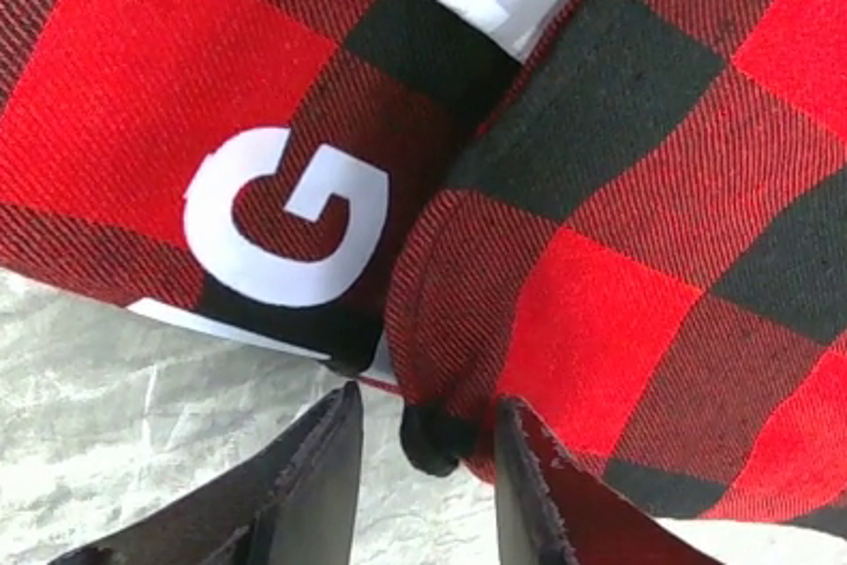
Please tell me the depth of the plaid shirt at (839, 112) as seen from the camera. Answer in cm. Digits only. 14.4
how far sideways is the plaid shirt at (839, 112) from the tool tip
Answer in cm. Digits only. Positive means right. 7.1
